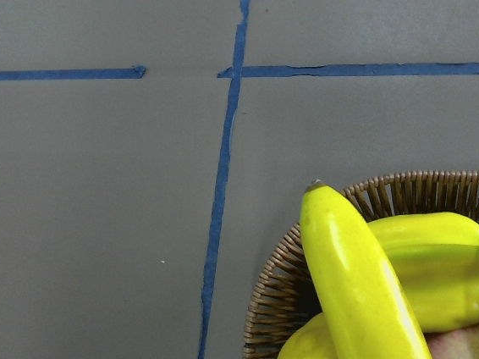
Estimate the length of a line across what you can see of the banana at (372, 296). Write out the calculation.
Real size: about 3.8 cm
Opposite edges: (324, 313), (400, 287)
Size in the image = sqrt((400 - 324)^2 + (313 - 287)^2) = 80 px
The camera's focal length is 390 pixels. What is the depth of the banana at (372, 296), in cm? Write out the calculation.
Depth = focal length * real size / size in the image = 390 * 3.8 / 80 = 18.5 cm
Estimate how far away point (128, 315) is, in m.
0.325
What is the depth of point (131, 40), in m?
0.373
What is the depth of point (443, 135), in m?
0.294
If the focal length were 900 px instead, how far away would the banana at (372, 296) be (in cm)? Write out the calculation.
Depth = focal length * real size / size in the image = 900 * 3.8 / 80 = 42.8 cm
